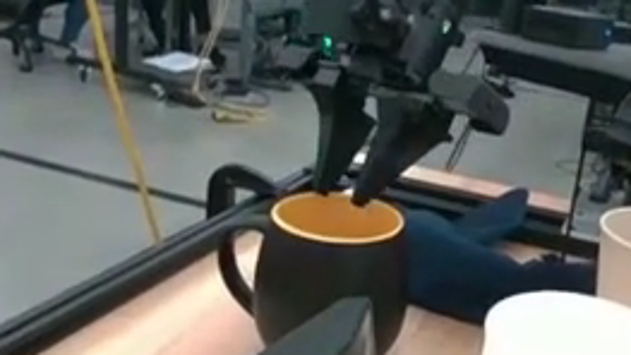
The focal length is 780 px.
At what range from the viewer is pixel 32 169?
3.56 meters

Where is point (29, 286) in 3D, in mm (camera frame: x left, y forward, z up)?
(849, 2575, -337)

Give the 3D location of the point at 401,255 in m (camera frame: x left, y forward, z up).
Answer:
(-0.059, 0.517, -0.052)

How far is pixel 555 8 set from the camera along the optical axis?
4.095 feet

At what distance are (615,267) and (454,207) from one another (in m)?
0.44

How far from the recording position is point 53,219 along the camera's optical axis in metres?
3.08

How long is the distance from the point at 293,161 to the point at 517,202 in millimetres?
3111

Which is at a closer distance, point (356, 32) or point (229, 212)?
point (356, 32)

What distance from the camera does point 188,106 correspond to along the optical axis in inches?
185.08

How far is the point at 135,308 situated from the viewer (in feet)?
2.05

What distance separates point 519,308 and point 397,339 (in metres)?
0.26

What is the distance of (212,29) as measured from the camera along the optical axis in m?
5.03

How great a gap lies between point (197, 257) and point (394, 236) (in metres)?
0.26

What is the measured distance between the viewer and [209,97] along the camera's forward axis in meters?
4.77

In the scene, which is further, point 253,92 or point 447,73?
point 253,92

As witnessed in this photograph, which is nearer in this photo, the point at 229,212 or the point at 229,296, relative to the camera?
the point at 229,296

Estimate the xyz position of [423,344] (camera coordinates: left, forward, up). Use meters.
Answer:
(-0.084, 0.592, -0.129)

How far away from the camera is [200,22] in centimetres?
508.7

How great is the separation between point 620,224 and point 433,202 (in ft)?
1.37

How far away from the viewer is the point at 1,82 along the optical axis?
482.4 cm

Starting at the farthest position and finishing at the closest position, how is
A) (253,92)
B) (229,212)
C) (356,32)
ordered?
(253,92) > (229,212) > (356,32)

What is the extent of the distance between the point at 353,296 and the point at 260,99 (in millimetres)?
4487

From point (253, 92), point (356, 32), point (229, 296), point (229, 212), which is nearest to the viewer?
point (356, 32)
